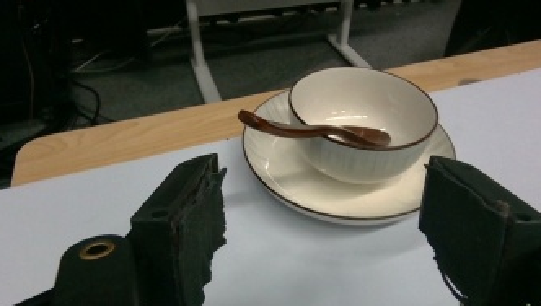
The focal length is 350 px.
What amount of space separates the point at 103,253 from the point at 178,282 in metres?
0.015

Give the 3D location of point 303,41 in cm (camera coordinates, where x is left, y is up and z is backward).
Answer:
(-18.6, 60.8, -195.5)

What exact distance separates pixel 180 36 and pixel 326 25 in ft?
2.771

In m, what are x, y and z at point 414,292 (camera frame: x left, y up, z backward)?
(-0.098, -0.094, -0.229)

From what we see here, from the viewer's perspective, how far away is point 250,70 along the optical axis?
1.715 m

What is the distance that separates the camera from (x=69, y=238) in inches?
10.51

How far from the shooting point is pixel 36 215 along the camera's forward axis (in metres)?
0.283

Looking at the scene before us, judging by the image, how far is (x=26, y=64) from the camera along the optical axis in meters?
1.199

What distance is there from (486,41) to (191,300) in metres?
1.647

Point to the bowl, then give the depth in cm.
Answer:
(364,121), 31.5 cm

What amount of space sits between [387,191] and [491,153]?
13.4cm

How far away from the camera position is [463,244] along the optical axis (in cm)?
7.9

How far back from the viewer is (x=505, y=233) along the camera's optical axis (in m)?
0.066

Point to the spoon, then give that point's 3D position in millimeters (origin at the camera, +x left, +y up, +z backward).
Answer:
(315, 129), at (-30, 15, -231)

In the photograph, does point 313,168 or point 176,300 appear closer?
point 176,300

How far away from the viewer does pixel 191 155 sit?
0.335m

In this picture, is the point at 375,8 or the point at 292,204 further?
the point at 375,8

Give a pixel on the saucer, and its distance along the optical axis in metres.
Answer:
(315, 192), 0.288 metres

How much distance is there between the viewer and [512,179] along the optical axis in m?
0.307

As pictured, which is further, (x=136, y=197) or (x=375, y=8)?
(x=375, y=8)
